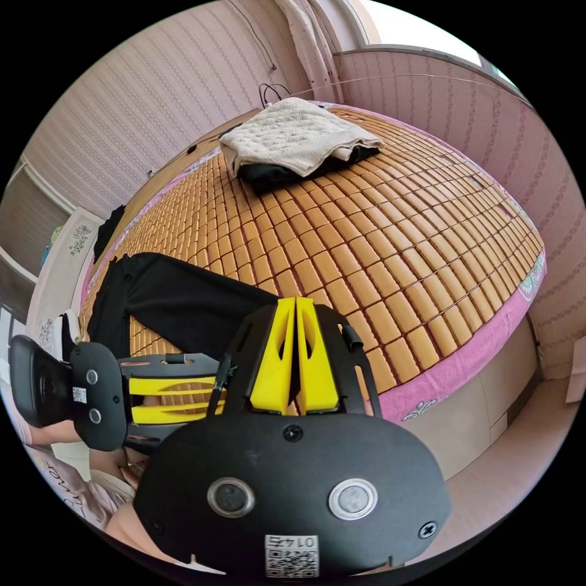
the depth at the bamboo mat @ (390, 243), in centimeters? Approximately 21.5 centimeters
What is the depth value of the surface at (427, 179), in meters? Approximately 0.237 meters
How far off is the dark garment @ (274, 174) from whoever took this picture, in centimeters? Approximately 29.5 centimeters
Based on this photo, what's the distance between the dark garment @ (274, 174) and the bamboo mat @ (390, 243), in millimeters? Approximately 262 millimeters
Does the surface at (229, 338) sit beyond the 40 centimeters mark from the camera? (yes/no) No
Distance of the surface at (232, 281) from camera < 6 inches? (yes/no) No
